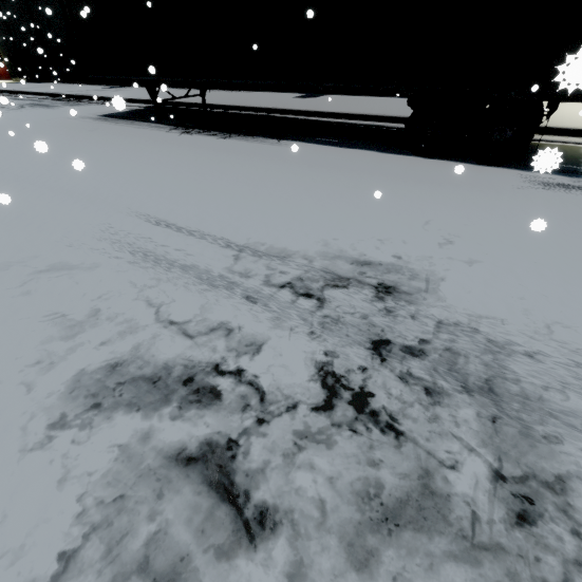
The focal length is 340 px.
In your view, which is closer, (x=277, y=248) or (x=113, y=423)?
(x=113, y=423)

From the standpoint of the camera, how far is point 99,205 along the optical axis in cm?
535

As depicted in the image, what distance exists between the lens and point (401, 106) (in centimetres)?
1208

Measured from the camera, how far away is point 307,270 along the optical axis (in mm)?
3699

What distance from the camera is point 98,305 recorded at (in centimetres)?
316

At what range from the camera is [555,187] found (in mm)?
5869

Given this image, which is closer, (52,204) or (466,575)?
(466,575)

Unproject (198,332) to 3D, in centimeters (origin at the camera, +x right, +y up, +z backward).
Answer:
(-81, -36, -288)

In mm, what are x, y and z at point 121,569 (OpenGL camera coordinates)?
(-795, -1310, -1514)

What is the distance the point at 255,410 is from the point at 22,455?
1431 mm

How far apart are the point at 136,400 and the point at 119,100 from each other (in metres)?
4.09

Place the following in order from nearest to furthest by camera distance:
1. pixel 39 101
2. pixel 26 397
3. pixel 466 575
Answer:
1. pixel 466 575
2. pixel 26 397
3. pixel 39 101

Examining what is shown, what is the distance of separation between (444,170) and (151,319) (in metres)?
6.17

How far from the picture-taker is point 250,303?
322cm

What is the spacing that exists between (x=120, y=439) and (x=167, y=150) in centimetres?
796

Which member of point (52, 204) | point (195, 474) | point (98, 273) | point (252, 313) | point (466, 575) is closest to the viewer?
point (466, 575)

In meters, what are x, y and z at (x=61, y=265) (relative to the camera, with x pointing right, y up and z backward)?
(-2.64, 0.29, -3.80)

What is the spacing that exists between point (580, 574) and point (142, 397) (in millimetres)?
2542

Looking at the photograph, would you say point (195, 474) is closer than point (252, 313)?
Yes

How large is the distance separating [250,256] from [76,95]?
65.3 feet

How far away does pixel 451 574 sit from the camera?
1.54 m

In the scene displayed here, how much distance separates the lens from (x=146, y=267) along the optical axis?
3.76m

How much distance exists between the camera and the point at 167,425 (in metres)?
2.14
